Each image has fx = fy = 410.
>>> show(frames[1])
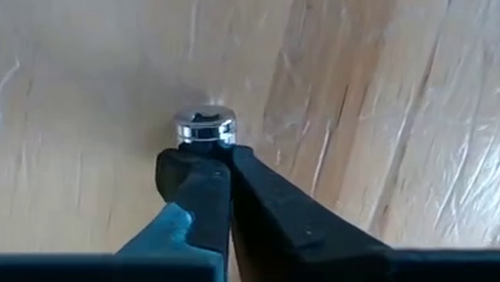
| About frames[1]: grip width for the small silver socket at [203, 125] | 1.6 centimeters |
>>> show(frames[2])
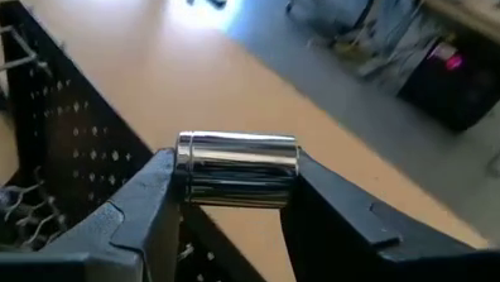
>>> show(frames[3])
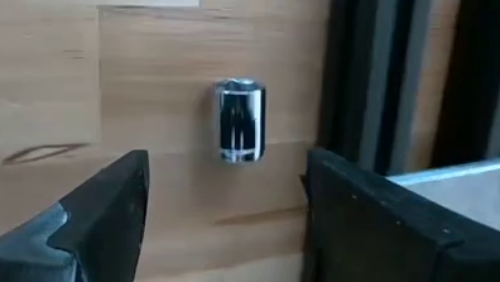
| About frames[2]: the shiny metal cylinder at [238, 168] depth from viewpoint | 9.0 centimeters |
